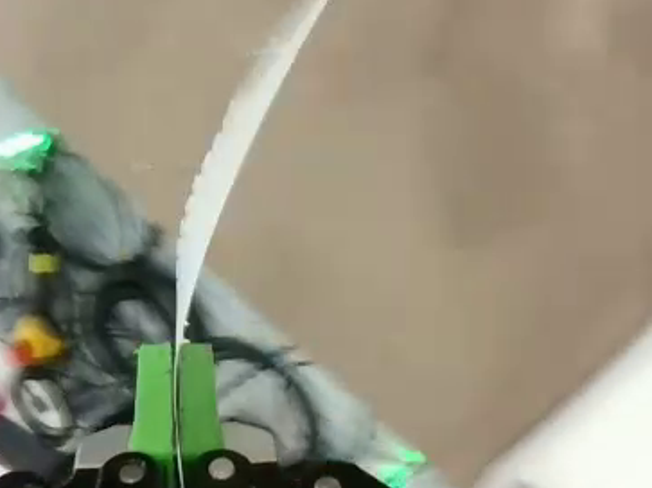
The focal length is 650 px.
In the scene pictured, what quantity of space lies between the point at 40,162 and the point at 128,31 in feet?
1.247

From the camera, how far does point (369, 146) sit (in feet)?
1.639

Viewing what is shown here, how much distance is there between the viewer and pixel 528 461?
20.72 inches

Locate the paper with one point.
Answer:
(261, 95)

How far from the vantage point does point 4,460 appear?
114.5cm

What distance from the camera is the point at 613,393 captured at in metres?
0.471

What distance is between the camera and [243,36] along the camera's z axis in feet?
1.684

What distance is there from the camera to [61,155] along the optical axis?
86.3 centimetres

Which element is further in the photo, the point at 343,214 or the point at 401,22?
the point at 343,214

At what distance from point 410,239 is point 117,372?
0.598m

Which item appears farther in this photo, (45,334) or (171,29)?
(45,334)

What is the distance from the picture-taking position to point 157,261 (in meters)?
0.853

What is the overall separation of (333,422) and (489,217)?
1.397 ft

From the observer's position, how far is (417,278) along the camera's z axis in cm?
52.1

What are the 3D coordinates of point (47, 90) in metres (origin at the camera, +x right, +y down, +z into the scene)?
(-0.296, -0.167, 0.643)

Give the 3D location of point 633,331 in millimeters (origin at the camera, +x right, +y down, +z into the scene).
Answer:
(232, 65, 452)

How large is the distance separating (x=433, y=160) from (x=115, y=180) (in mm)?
334
